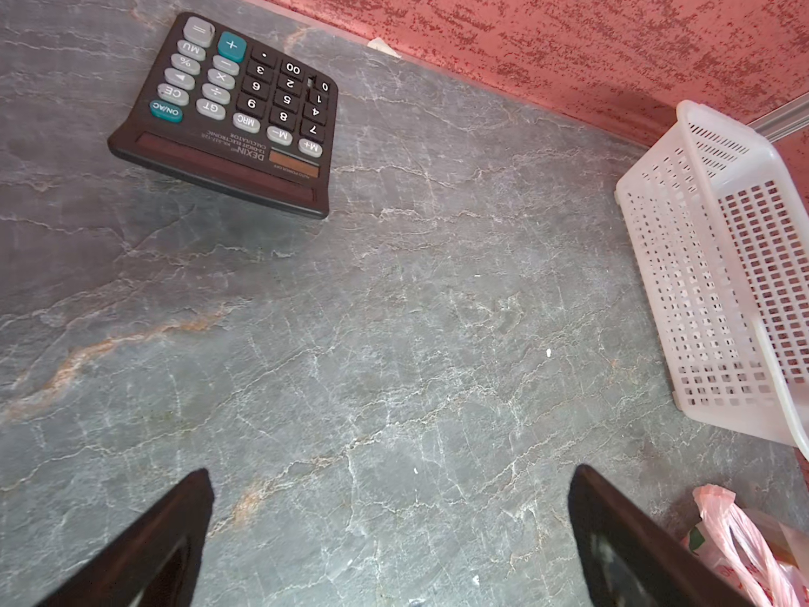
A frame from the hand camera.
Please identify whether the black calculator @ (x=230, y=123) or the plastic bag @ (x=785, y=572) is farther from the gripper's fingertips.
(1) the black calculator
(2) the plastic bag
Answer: (2) the plastic bag
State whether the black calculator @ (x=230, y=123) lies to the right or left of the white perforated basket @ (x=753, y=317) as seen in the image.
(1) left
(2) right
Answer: (1) left
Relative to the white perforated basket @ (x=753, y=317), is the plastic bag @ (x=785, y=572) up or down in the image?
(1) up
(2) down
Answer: (2) down
